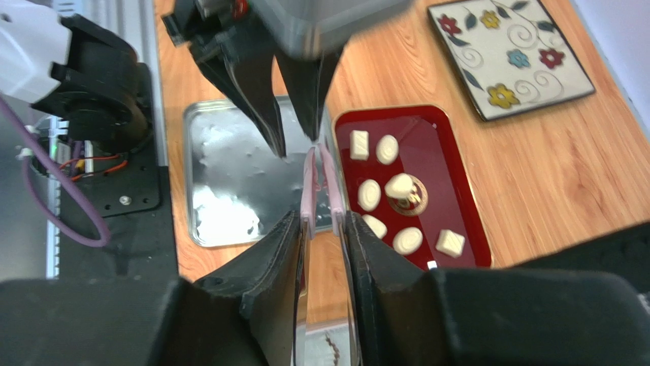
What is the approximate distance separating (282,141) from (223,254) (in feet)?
0.704

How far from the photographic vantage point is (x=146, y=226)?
0.370 meters

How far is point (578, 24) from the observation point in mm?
571

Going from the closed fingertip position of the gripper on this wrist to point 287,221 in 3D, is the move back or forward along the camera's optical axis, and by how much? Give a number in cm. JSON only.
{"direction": "back", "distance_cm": 2.1}

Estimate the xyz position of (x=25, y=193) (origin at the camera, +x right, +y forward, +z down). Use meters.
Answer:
(-0.332, 0.364, 0.013)

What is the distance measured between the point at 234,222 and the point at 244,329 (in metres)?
0.341

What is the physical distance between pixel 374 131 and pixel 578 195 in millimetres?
305

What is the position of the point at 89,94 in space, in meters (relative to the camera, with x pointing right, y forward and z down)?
(-0.194, 0.271, -0.073)

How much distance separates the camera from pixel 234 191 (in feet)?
1.301

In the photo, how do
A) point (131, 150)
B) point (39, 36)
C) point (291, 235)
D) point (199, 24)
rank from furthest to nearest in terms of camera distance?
1. point (131, 150)
2. point (39, 36)
3. point (199, 24)
4. point (291, 235)

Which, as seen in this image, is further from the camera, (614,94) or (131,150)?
(614,94)

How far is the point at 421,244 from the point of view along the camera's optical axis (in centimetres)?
40.5

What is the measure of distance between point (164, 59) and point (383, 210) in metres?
0.357

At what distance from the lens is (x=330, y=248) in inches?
15.42

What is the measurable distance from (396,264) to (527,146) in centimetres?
48.6

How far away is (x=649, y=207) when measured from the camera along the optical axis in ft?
1.536

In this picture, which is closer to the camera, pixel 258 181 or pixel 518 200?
pixel 258 181

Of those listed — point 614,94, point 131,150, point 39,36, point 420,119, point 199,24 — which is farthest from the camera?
point 614,94

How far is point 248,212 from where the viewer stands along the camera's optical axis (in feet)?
1.282

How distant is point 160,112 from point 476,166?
429 millimetres

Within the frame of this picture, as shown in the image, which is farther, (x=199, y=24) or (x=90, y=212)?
(x=90, y=212)

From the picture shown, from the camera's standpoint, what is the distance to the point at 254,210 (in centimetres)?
39.2

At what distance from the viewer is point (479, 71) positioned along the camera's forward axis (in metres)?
0.493

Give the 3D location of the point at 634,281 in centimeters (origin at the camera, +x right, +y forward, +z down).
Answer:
(40.3, 41.7, 12.8)

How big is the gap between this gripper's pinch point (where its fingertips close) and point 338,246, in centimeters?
25.2

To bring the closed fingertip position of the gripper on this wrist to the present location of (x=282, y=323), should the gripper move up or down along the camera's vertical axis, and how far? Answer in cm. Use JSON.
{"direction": "down", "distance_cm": 2.5}

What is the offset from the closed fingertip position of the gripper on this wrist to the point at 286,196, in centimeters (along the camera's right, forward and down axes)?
(-4.2, 25.3, 0.2)
